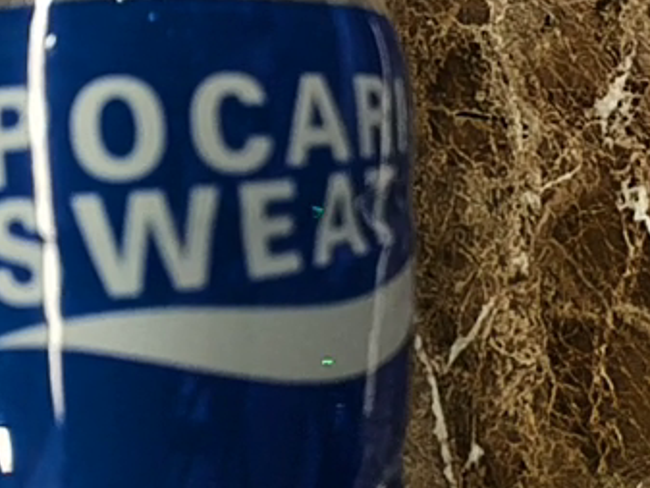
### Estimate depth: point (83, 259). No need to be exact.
about 5 centimeters

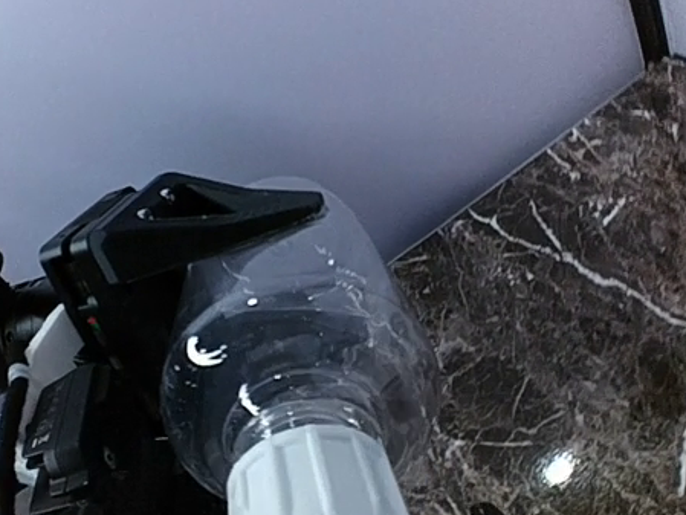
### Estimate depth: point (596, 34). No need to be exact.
about 57 centimeters

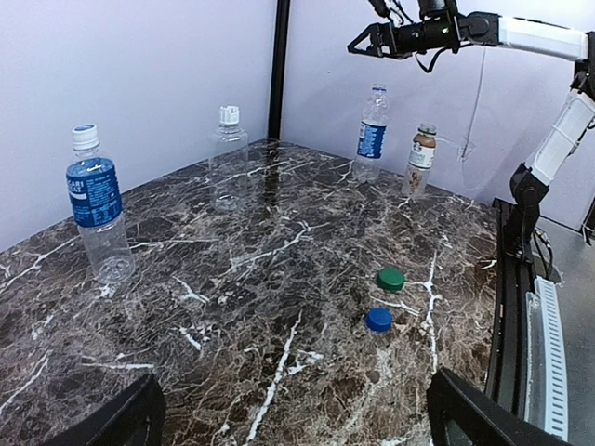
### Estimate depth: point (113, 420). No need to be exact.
about 6 centimeters

